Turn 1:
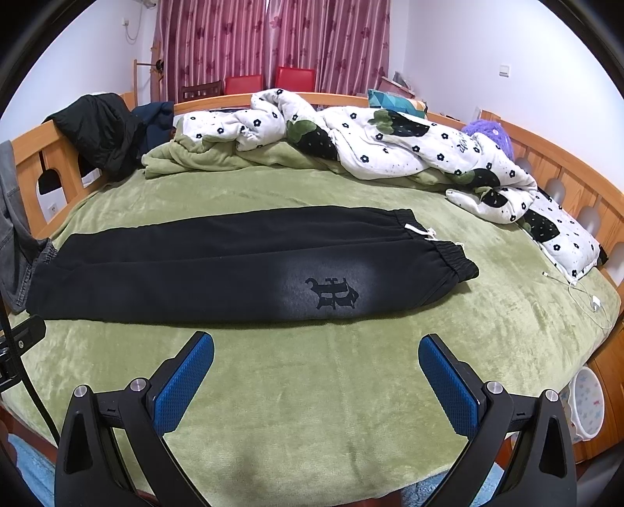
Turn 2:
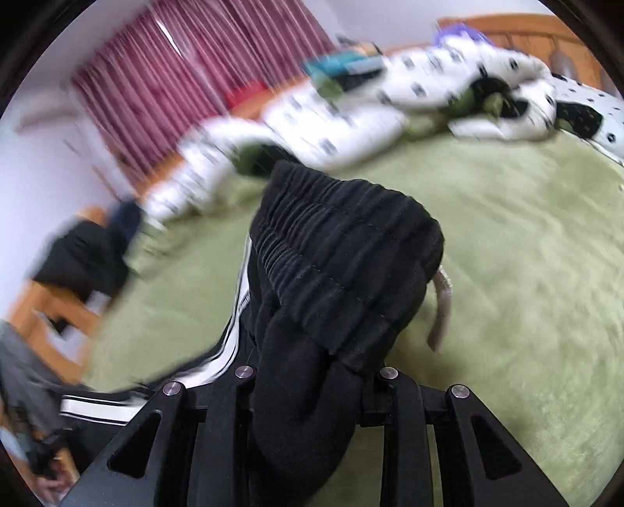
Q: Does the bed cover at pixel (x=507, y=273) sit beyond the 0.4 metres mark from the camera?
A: no
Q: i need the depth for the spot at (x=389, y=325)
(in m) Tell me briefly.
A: Roughly 0.081 metres from the viewpoint.
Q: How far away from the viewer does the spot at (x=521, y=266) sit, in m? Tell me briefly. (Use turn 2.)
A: Maybe 0.188 metres.
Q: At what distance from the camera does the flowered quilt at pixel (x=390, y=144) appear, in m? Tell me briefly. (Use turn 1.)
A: 0.699 metres from the camera.
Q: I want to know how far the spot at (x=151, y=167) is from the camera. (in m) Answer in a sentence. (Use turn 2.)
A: It's 1.844 metres away.
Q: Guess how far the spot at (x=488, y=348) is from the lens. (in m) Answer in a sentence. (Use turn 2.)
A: The spot at (x=488, y=348) sits about 0.160 metres away.
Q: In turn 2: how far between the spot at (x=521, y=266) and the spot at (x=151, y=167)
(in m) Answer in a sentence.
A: I'd say 2.689 metres.
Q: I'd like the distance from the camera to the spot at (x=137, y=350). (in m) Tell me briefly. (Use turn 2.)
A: Close to 0.413 metres.
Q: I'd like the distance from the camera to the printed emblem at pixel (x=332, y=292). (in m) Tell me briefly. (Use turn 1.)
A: About 0.338 metres.
